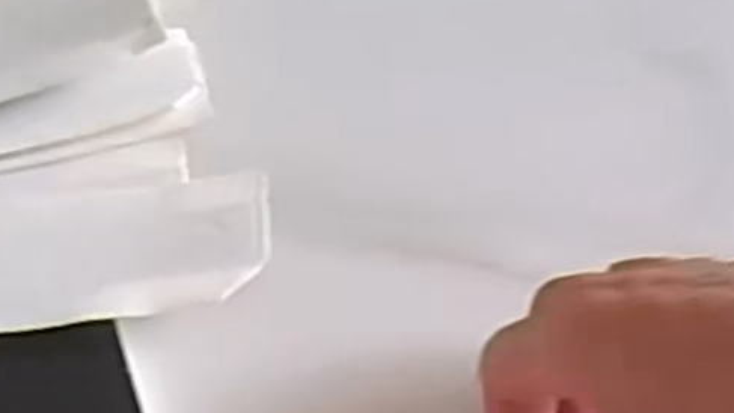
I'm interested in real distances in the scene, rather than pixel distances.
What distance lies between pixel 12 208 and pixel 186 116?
7.7 cm

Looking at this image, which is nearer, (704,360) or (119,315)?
(704,360)

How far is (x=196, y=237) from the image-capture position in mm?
419

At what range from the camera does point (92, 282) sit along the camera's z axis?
40.9 centimetres

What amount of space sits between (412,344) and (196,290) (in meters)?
0.07

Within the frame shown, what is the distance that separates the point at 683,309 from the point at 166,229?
7.89 inches

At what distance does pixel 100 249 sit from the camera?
420 millimetres

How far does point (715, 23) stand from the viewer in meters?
0.53

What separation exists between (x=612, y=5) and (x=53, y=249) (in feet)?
0.91

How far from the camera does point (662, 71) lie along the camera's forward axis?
1.710 ft

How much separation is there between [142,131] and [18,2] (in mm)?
77

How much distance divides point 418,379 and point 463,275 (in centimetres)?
4.4

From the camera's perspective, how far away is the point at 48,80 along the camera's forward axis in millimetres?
470

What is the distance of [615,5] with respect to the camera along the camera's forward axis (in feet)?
1.78

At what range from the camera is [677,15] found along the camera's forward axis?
53.2cm

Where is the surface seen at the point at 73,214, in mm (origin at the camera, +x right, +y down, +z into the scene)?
(-109, 3, 433)

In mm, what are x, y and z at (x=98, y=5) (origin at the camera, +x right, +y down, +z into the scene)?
(-111, -83, 482)

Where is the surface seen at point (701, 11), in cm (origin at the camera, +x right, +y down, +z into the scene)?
(14.7, -8.6, 53.0)

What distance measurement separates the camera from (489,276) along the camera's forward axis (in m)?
0.41
